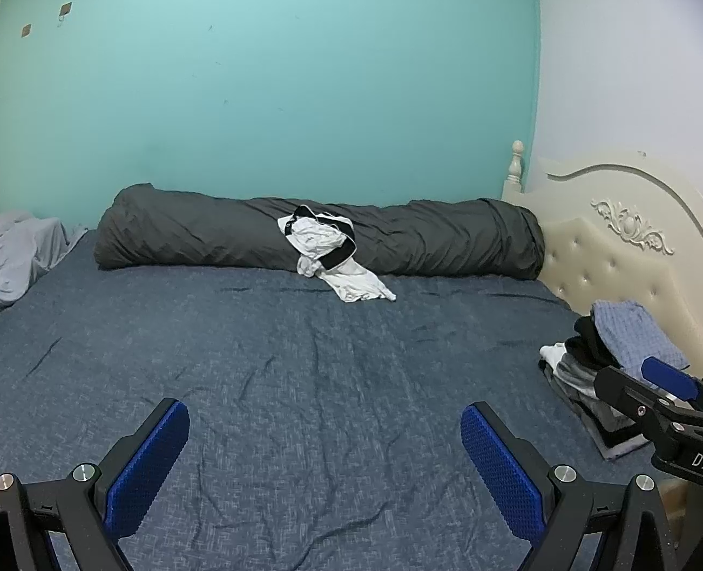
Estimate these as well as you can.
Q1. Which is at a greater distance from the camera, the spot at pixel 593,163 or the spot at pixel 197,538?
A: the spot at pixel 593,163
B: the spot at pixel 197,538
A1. A: the spot at pixel 593,163

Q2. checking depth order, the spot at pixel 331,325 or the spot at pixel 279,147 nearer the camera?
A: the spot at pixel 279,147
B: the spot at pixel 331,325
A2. B: the spot at pixel 331,325

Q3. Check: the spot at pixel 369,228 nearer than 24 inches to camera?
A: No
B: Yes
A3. A: No

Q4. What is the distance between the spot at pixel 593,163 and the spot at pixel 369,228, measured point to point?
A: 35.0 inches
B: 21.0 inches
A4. A: 35.0 inches

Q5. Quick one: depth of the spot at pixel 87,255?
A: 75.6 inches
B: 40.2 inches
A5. B: 40.2 inches

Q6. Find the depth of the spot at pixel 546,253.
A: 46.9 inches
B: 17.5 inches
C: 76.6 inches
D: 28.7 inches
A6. A: 46.9 inches

